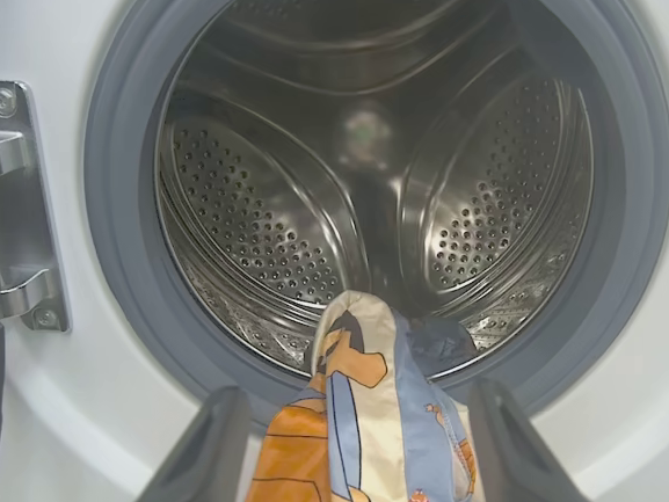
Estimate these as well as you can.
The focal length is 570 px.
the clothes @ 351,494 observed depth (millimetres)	339
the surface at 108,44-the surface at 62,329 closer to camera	surface at 108,44
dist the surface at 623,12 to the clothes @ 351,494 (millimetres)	306
